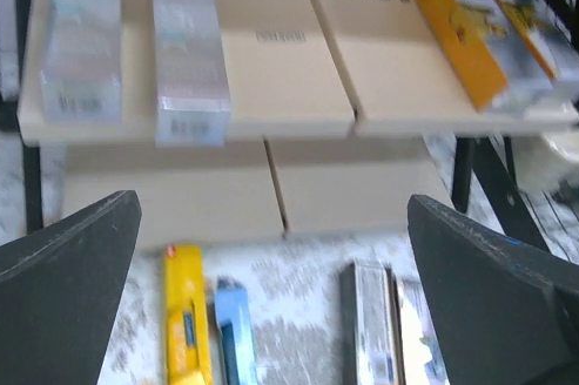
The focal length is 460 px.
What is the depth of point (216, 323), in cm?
42.6
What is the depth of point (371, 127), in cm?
35.7
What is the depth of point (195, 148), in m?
0.541
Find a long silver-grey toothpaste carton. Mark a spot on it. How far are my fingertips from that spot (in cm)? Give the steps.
Where the fingertips would meet: pixel (271, 203), depth ≈ 14.9 cm
Long silver-grey toothpaste carton: pixel (189, 58), depth ≈ 28.5 cm
Ahead = object depth - fingertip depth = 28.5 - 14.9 = 13.6 cm
Right of the fingertips ≈ -5.2 cm
Down from the fingertips ≈ -7.3 cm
Distance = √(ahead² + right² + down²) = √(13.6² + (-5.2)² + (-7.3)²) = 16.3 cm
